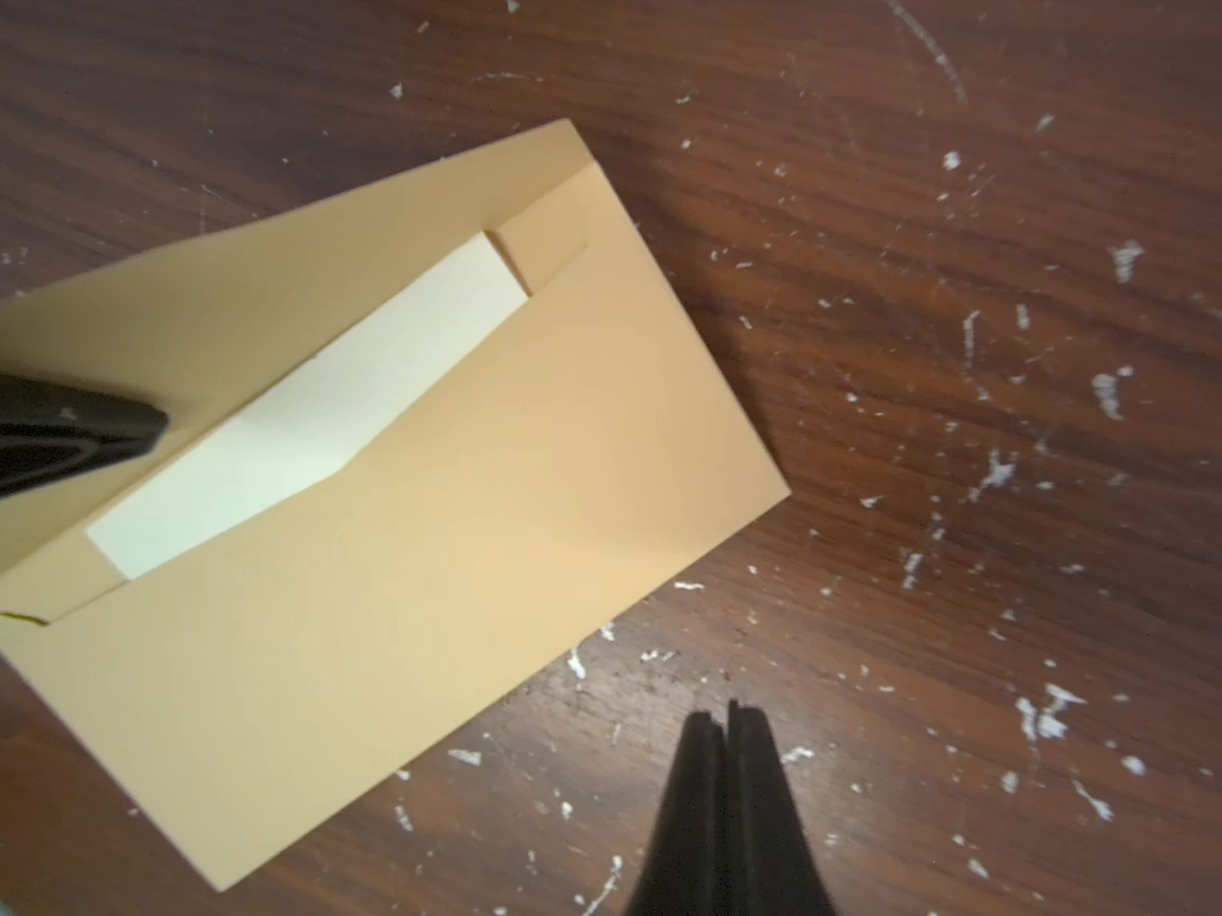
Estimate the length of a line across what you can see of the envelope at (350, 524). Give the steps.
Physical span ≈ 15.0 cm
Endpoints: (158, 249), (480, 710)
Apparent span = sqrt((480 - 158)^2 + (710 - 249)^2) = 562 px
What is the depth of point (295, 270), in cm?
13.3
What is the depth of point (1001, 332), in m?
0.184
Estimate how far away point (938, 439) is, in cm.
18.2
